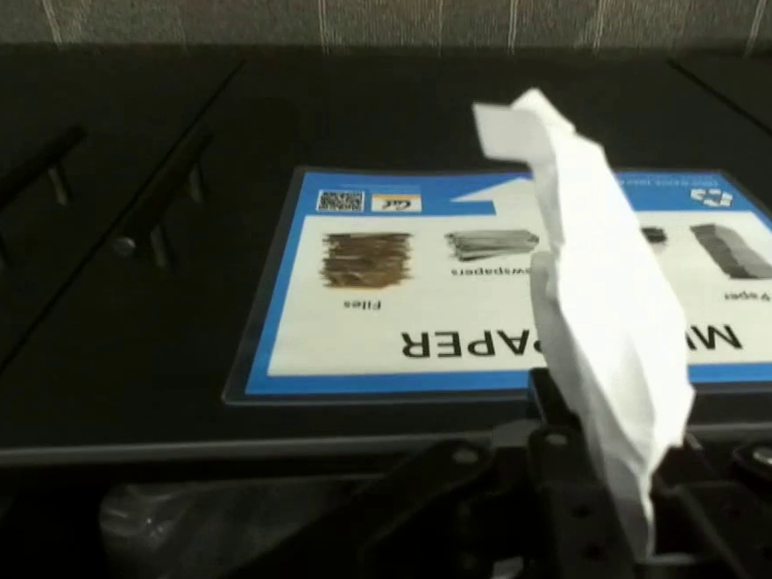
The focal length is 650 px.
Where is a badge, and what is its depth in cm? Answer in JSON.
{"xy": [397, 203], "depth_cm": 39.7}
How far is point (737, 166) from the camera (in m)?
0.467
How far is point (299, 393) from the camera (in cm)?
25.1
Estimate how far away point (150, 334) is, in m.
0.281
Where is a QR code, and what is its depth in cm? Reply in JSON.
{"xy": [341, 199], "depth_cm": 40.0}
